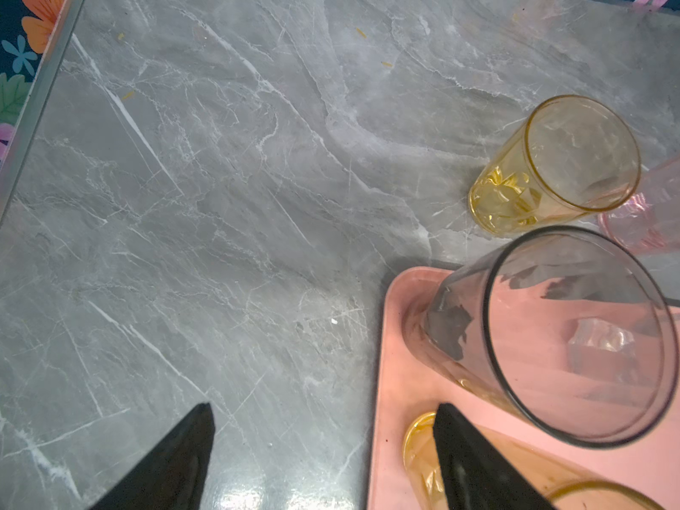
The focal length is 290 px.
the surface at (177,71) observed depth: 29 cm.
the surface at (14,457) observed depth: 20 cm.
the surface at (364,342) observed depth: 25 cm.
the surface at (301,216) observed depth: 27 cm.
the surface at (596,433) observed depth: 12 cm.
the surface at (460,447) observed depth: 8 cm.
